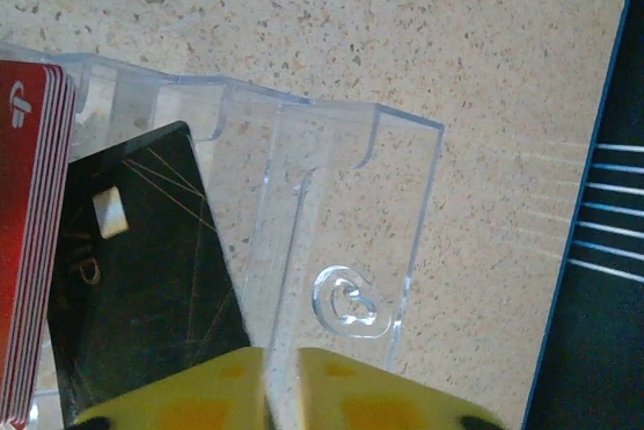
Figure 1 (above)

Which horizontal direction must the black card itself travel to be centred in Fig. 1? Right
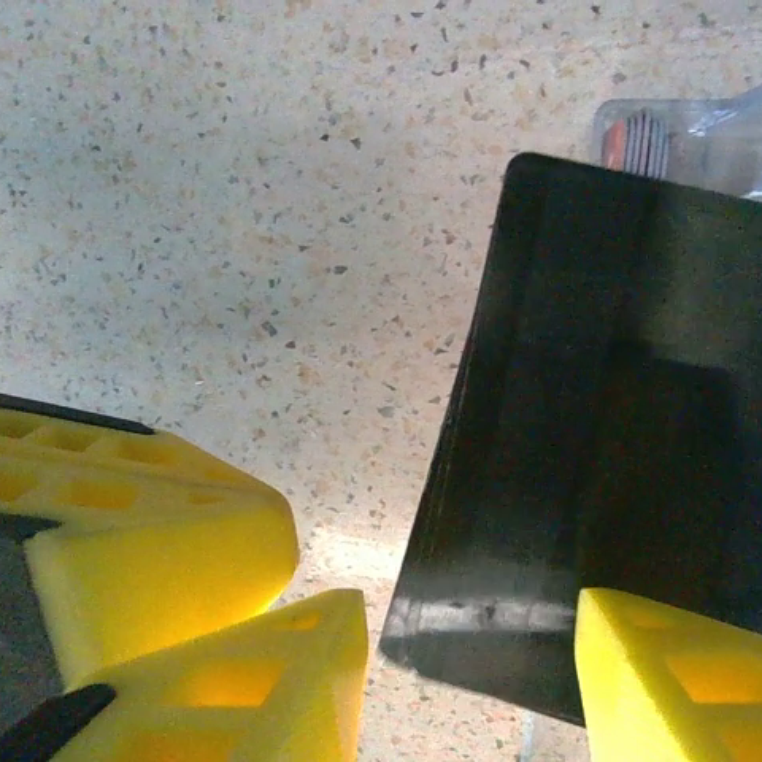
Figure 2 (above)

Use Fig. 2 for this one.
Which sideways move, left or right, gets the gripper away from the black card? Left
